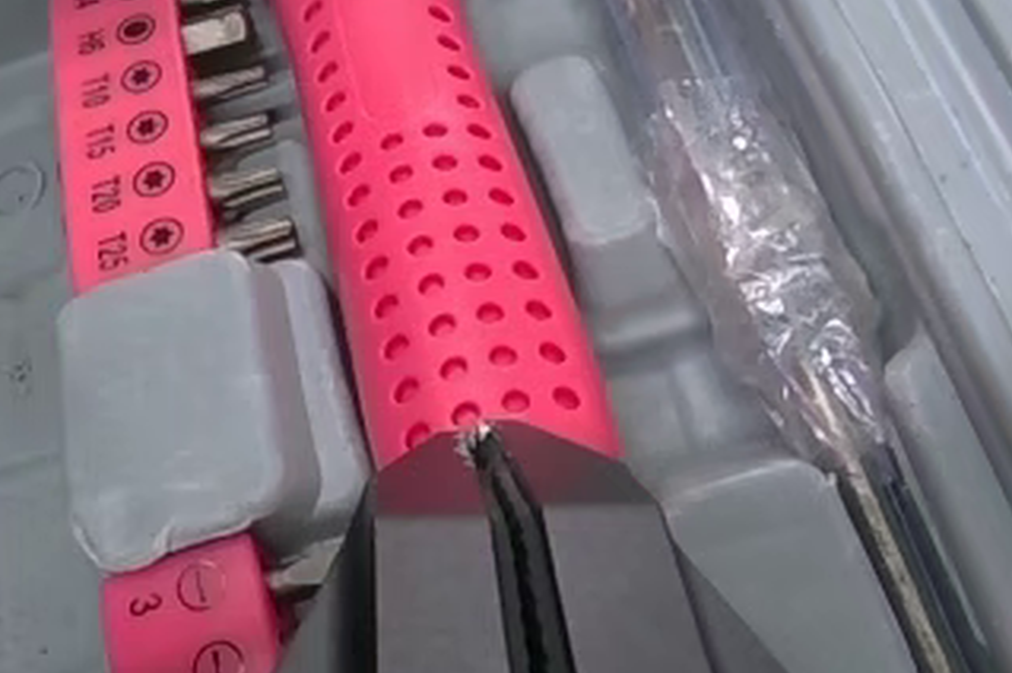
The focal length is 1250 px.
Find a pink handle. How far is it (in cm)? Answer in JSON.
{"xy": [455, 293], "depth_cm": 11.9}
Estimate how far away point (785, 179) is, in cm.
12.1
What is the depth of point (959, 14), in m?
0.119
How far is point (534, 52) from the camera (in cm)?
14.9
